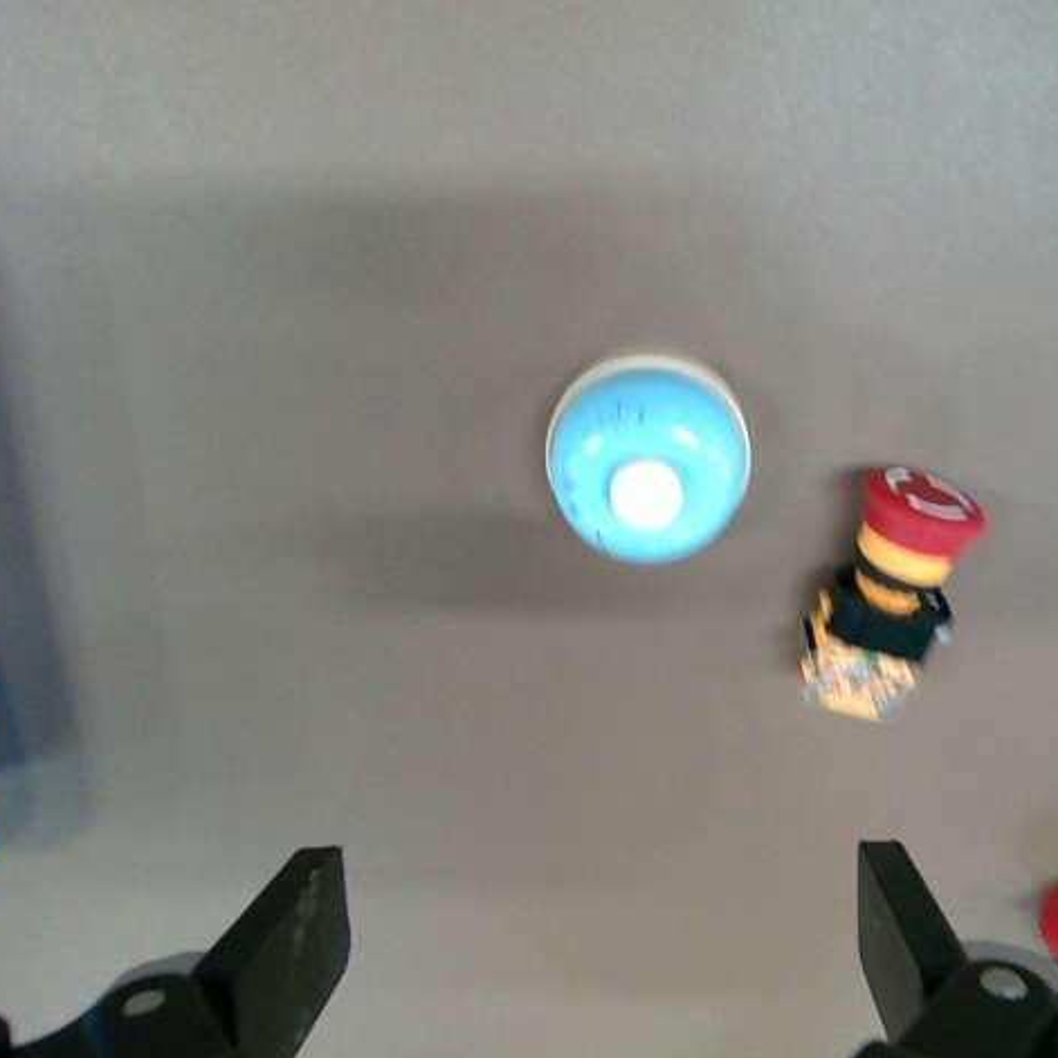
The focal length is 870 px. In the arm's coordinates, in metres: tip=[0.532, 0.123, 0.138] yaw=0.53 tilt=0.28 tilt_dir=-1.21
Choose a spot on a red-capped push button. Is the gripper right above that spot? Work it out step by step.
Red-capped push button: at (895, 589)
Spot straight below the gripper: (642, 554)
Error right in the image ≈ 0.080 m
Error up in the image ≈ 0.000 m
Image right, in the arm's axes = (cos(yaw), sin(yaw)) = (cos(0.53), sin(0.53)) = (0.863, 0.506)
Image up, in the arm's axes = (-sin(yaw), cos(yaw)) = (-0.506, 0.863)
Move = error right × image right + error up × image up = 0.080 × (0.863, 0.506) + 0.000 × (-0.506, 0.863) = (0.069, 0.040) m
Target = tip + move = (0.532, 0.123) + (0.069, 0.040) = (0.601, 0.163) m
Distance to move = √(0.069² + 0.040²) = 0.080 m
Lined up (within 0.02 m)? 0.080 ≥ 0.02, so no
